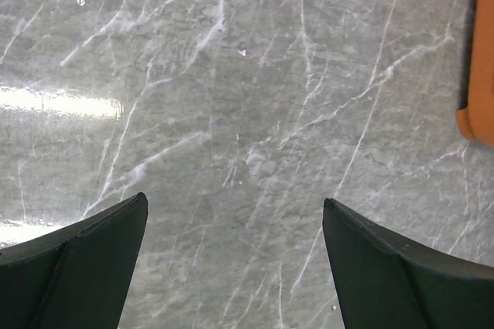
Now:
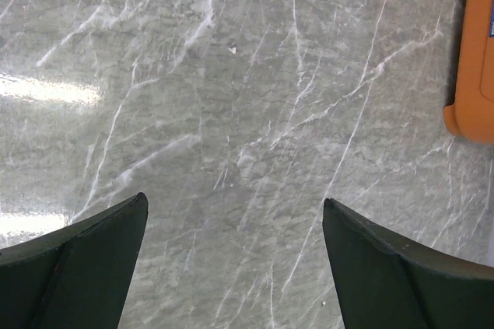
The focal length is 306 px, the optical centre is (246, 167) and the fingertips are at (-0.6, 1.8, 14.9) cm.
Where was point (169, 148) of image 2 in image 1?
[180, 144]
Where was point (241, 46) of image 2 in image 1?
[250, 49]
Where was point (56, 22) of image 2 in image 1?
[79, 25]
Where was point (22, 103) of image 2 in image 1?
[45, 99]
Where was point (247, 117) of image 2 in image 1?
[256, 117]
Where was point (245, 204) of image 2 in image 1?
[254, 202]
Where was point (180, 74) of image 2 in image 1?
[192, 74]
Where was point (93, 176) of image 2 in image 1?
[108, 170]
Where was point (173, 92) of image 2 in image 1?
[185, 91]
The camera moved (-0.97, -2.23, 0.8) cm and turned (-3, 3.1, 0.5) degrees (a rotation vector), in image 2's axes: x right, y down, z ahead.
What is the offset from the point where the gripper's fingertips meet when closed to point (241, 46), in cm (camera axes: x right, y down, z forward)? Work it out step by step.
Same point in image 1: (250, 49)
Lens distortion: small
Corrected for the turn = (250, 49) rotated by (3, -3.1, -0.5) degrees = (232, 30)
Shift in y = 30 − 46 = -16 px
Pixels from centre = 30 − 167 = -137 px
Depth = (focal length × move down − pixels from centre × move ahead) ÷ shift = (306 × (-2.23) − (-137) × 0.8) ÷ (-16) = (-682.38 − (-109.6)) ÷ (-16) = -572.78 ÷ (-16) = 35.8 cm
Right of the camera = (x − centre x) × depth ÷ focal length = (241 − 246) × 35.8 ÷ 306 = -0.6 cm
Down from the camera = (y − centre y) × depth ÷ focal length = (46 − 167) × 35.8 ÷ 306 = -14.2 cm
From the fingertips = (right, down, depth) − fingertips = (-0.6, -14.2, 35.8) − (-0.6, 1.8, 14.9) = (0.0, -16.0, 20.9) cm
Between the fingers? no
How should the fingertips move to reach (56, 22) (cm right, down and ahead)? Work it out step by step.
Same point in image 1: (79, 25)
Lens distortion: small
Corrected for the turn = (79, 25) rotated by (3, -3.1, -0.5) degrees = (51, 2)
Shift in y = 2 − 22 = -20 px
Pixels from centre = 2 − 167 = -165 px
Depth = (focal length × move down − pixels from centre × move ahead) ÷ shift = (306 × (-2.23) − (-165) × 0.8) ÷ (-20) = (-682.38 − (-132)) ÷ (-20) = -550.38 ÷ (-20) = 27.5 cm
Right of the camera ≈ -17.3 cm
Down from the camera ≈ -13.3 cm
From the fingertips = (right, down, depth) − fingertips = (-17.3, -13.3, 27.5) − (-0.6, 1.8, 14.9) = (-16.7, -15.1, 12.6) cm
Between the fingers? no
